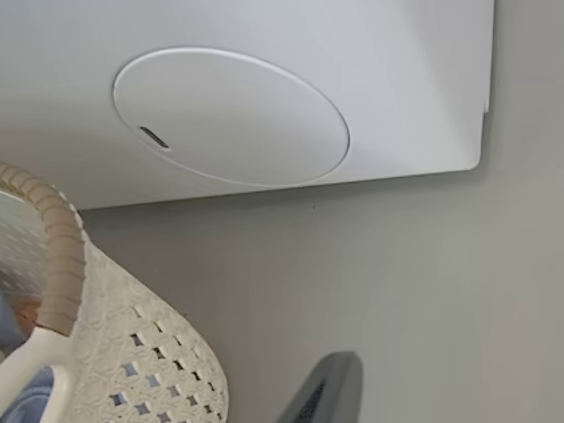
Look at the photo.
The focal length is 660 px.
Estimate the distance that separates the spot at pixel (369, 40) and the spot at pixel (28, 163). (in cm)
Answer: 20.7 centimeters.
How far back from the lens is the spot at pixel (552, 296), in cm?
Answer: 29.5 centimeters.
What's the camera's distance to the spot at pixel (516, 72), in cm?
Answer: 36.8 centimeters.
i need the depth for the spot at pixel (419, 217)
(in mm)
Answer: 351 millimeters.
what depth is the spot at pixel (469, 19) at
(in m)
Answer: 0.319 meters.
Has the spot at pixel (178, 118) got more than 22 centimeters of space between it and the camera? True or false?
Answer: True.
